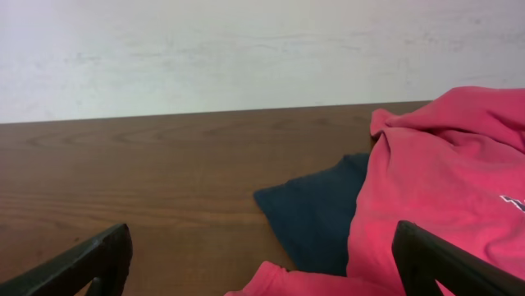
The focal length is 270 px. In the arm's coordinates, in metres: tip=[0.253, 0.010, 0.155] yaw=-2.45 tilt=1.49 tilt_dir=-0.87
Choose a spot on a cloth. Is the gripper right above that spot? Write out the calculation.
Cloth: pixel (445, 184)
Spot straight below the gripper: below the picture
Gap right in the picture ≈ 0.175 m
Gap up in the picture ≈ 0.149 m
Picture right, in the arm's axes = (cos(yaw), sin(yaw)) = (cos(-2.45), sin(-2.45)) = (-0.770, -0.638)
Picture up, in the arm's axes = (-sin(yaw), cos(yaw)) = (0.638, -0.770)
Move = gap right · picture right + gap up · picture up = 0.175 · (-0.770, -0.638) + 0.149 · (0.638, -0.770) = (-0.040, -0.226) m
Target = tip + move = (0.253, 0.010) + (-0.040, -0.226) = (0.213, -0.216) m
Length of the move = √((-0.040)² + (-0.226)²) = 0.230 m
Lined up (within 0.02 m)? 0.230 ≥ 0.02, so no
